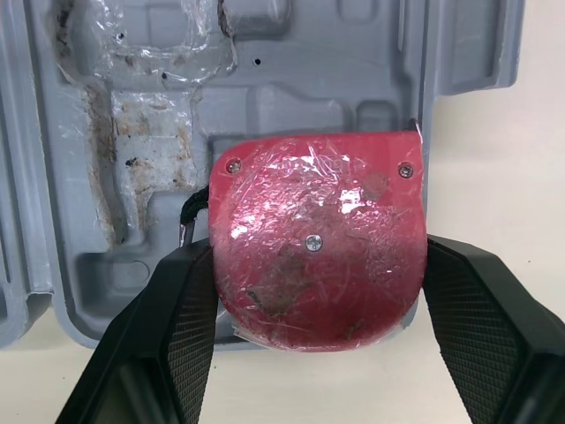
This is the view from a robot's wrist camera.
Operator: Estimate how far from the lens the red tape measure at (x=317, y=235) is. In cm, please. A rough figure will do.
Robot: It's 9 centimetres away.
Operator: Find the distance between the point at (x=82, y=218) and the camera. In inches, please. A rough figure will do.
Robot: That's 5 inches.
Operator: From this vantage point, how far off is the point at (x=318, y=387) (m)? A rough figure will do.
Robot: Somewhere near 0.15 metres.
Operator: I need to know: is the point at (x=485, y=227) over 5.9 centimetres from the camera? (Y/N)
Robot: Y
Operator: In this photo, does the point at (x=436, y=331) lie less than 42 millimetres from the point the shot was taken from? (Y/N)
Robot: N
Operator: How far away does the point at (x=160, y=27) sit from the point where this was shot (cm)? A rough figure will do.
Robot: 11 centimetres or so.
